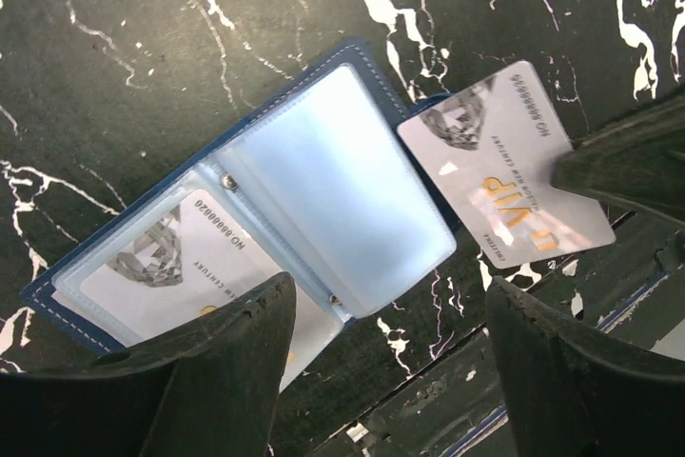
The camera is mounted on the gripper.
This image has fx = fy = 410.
Looking at the picture, what's the actual width of the pale credit card at x=485, y=140?
I'd say 5.3 centimeters.
How far off is the pale credit card at x=485, y=140 from whoever took this picture?
15.1 centimeters from the camera.
